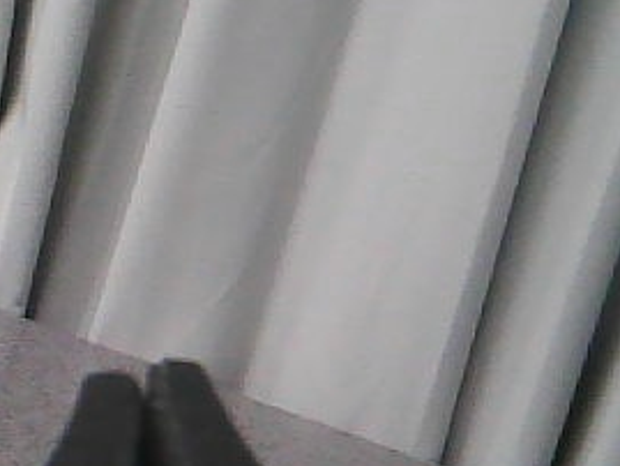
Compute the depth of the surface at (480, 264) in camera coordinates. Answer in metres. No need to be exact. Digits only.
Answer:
0.76
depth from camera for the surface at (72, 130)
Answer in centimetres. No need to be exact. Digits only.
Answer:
77
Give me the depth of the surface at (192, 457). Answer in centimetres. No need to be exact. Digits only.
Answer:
9
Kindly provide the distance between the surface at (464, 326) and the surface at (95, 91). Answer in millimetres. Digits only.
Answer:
293
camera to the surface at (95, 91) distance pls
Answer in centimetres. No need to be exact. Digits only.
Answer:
77
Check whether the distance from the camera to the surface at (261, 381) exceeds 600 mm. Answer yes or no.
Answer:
yes
